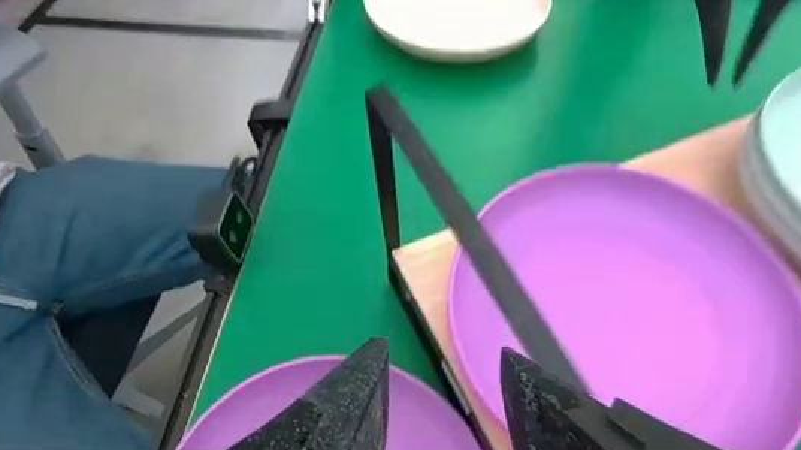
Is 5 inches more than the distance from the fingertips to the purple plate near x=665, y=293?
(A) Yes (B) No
(B)
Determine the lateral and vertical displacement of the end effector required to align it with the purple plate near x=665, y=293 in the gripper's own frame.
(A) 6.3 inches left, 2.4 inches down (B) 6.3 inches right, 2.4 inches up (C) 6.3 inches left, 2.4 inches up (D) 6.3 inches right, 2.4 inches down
(D)
